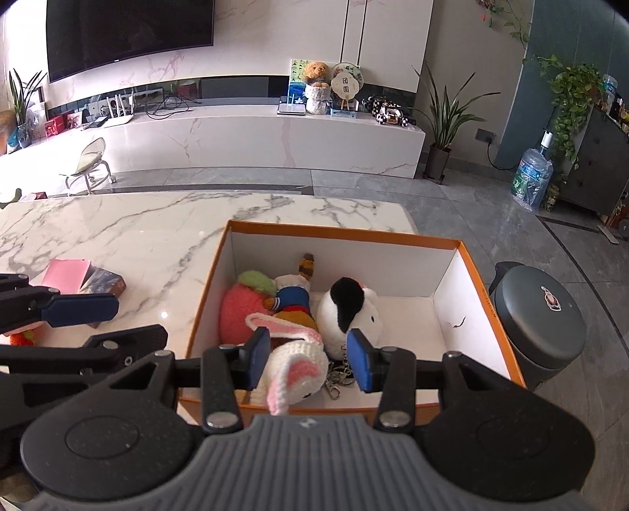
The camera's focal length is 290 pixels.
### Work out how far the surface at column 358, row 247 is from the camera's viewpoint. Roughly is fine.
About 35 cm.

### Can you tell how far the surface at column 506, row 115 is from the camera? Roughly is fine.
The camera is 155 cm from the surface at column 506, row 115.

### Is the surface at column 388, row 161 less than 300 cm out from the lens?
Yes.

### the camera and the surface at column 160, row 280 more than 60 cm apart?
No.

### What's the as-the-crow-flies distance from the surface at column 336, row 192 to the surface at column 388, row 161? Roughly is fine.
I get 41 cm.

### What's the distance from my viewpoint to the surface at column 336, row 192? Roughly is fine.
About 142 cm.

